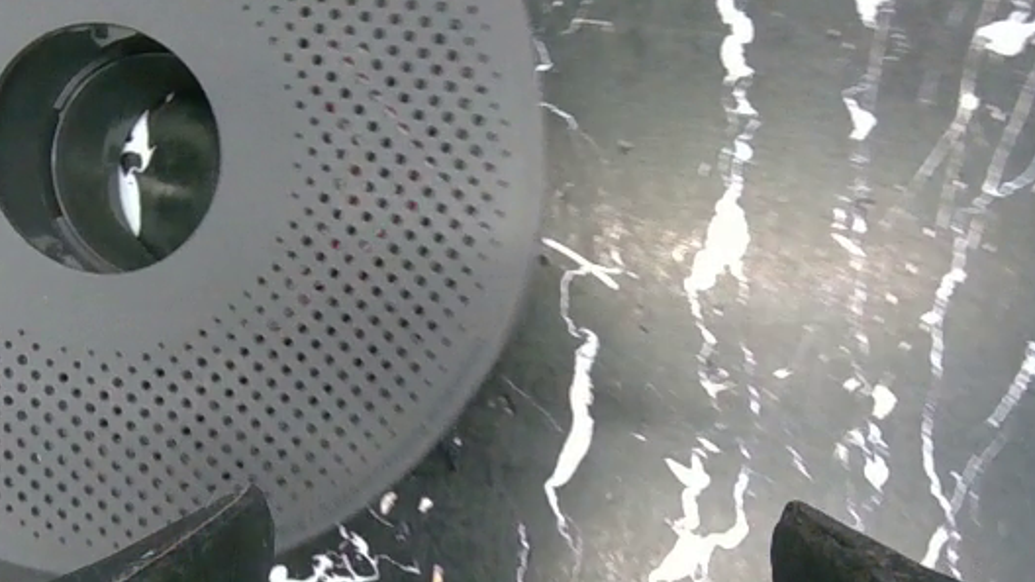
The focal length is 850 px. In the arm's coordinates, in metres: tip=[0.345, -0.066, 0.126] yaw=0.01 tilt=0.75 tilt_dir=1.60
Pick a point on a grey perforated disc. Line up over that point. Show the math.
Grey perforated disc: pixel (44, 400)
Going straight down, the gripper lands at: (525, 427)
Error right in the picture ~ -0.110 m
Error up in the picture ~ 0.015 m
Picture right, in the arm's axes = (cos(yaw), sin(yaw)) = (cos(0.01), sin(0.01)) = (1.000, 0.010)
Picture up, in the arm's axes = (-sin(yaw), cos(yaw)) = (-0.010, 1.000)
Move = error right * picture right + error up * picture up = -0.110 * (1.000, 0.010) + 0.015 * (-0.010, 1.000) = (-0.110, 0.014) m
New position = tip + move = (0.345, -0.066) + (-0.110, 0.014) = (0.235, -0.052) m
Distance to move = sqrt((-0.110)**2 + 0.014**2) = 0.111 m
Lined up before moving (within 0.02 m)? 0.111 >= 0.02, so no
